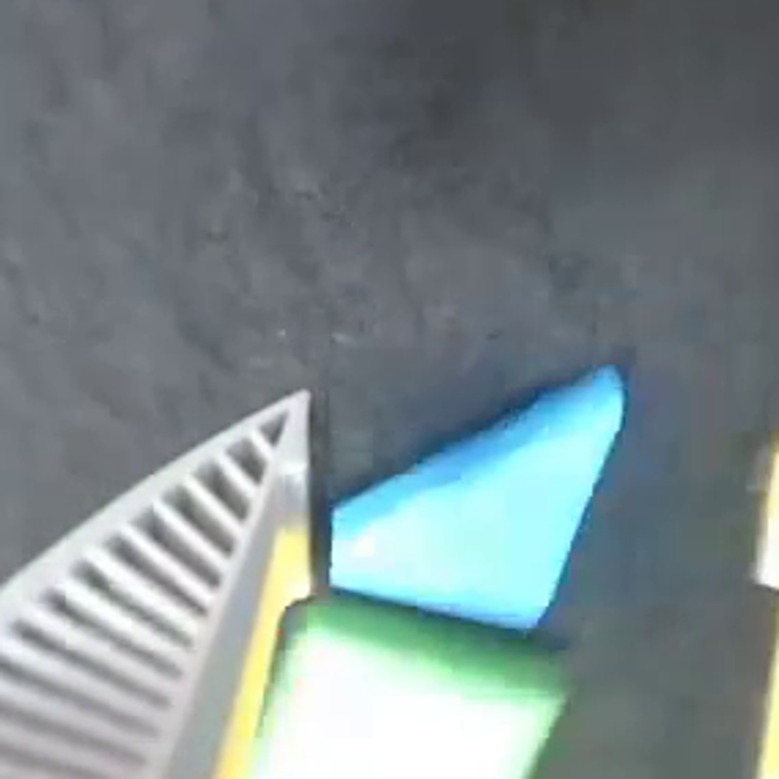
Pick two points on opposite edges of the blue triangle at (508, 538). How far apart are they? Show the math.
Actual span ≈ 2.5 cm
Edges: (456, 441), (547, 610)
Span in the image = √((547 - 456)² + (610 - 441)²) = 192 px
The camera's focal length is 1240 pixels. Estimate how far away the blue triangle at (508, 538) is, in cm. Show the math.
Distance from the camera = focal length × actual span / span in the image = 1240 × 2.5 / 192 = 16.1 cm
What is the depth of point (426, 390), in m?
0.155
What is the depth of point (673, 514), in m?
0.163
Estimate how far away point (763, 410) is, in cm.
15.7
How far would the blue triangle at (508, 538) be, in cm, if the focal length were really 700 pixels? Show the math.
Distance from the camera = focal length × actual span / span in the image = 700 × 2.5 / 192 = 9.1 cm
